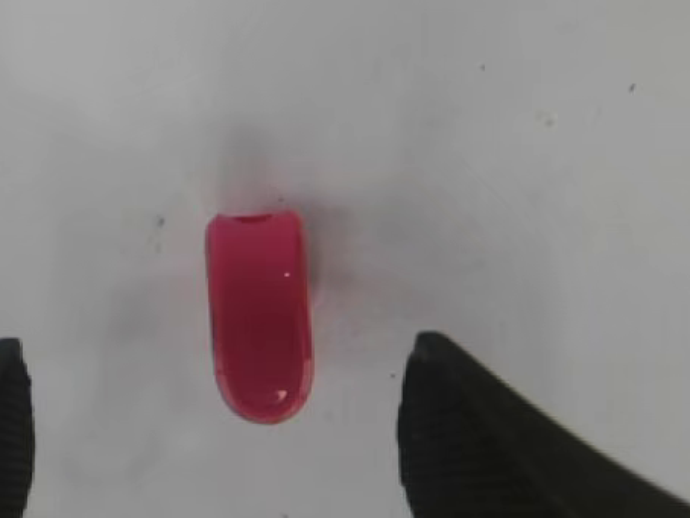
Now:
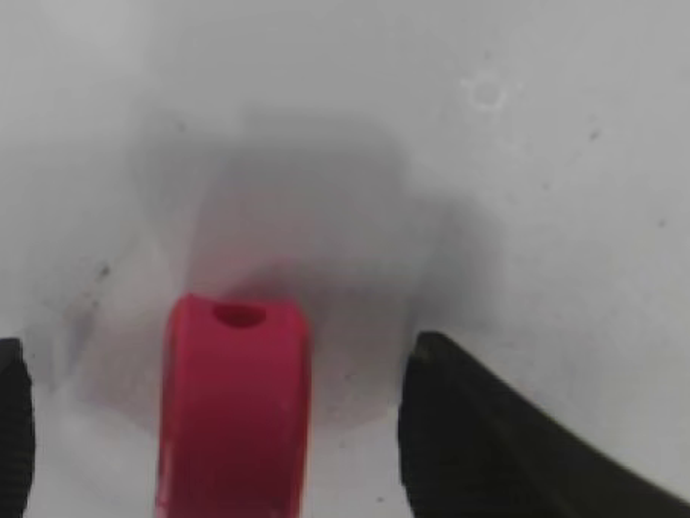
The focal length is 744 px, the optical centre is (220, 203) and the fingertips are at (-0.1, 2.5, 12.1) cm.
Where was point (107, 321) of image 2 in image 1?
[166, 255]
